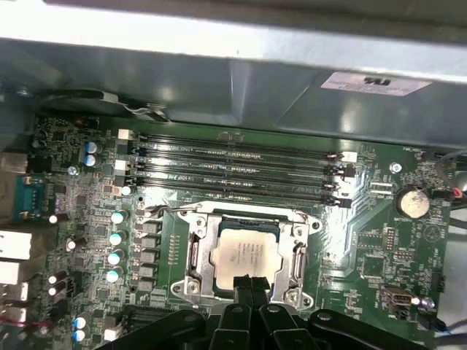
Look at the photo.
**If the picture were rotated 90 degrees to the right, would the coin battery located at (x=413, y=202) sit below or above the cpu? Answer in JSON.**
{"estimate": "below"}

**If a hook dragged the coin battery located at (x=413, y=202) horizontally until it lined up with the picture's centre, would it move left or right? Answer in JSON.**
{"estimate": "left"}

